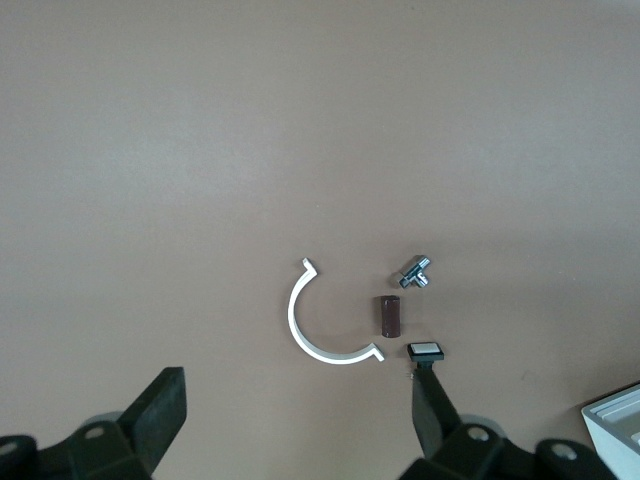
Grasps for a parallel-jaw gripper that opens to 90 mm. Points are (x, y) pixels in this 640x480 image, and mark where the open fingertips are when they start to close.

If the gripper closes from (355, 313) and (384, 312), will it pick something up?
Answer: No

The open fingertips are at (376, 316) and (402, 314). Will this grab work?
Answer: Yes

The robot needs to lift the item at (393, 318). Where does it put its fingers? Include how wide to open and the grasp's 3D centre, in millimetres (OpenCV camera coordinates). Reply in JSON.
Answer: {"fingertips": [[374, 315], [403, 314]], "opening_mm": 47, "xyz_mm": [104, 112, 614]}

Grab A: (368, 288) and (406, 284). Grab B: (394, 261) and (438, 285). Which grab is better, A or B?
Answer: B

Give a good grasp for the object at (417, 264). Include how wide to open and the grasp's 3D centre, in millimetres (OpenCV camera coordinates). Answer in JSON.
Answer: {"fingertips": [[388, 270], [436, 279]], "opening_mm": 79, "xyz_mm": [140, 48, 608]}

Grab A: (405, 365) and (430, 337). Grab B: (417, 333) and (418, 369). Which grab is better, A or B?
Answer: B

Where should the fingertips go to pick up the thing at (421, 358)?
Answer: [[423, 337], [423, 365]]

